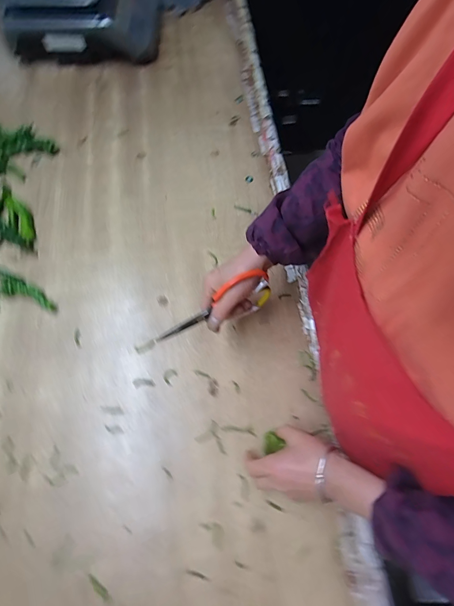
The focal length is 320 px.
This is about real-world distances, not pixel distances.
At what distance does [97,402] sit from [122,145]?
0.543 meters

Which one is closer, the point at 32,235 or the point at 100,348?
the point at 100,348

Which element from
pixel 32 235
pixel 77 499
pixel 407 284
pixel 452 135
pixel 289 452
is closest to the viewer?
pixel 452 135

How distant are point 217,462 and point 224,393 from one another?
98 millimetres

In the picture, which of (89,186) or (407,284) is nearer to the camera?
(407,284)

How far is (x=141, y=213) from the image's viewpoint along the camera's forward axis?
2.076 ft

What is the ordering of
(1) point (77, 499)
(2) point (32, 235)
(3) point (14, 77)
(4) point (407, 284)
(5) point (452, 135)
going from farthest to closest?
1. (3) point (14, 77)
2. (2) point (32, 235)
3. (1) point (77, 499)
4. (4) point (407, 284)
5. (5) point (452, 135)

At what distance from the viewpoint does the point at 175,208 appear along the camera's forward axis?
0.640 meters

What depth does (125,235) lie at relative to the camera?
2.008 ft

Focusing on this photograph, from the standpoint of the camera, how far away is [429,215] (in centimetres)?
20.1

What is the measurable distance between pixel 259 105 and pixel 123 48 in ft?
1.225

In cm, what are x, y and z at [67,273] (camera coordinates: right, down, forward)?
(-28.8, -5.3, 57.4)

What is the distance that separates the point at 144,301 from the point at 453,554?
1.640 ft

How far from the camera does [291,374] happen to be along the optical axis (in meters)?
0.517

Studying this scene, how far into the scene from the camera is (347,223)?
0.285m

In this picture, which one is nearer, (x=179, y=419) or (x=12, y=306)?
(x=179, y=419)

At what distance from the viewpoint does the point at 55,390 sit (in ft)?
1.660

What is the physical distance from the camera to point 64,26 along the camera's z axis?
71.0cm

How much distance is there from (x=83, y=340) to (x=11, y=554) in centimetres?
29.7

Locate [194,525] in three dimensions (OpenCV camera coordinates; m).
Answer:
(-0.045, 0.308, 0.441)

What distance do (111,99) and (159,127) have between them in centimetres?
16.1

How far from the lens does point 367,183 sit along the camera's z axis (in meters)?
0.291

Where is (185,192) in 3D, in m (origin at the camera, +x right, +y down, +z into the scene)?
(-0.085, -0.227, 0.655)
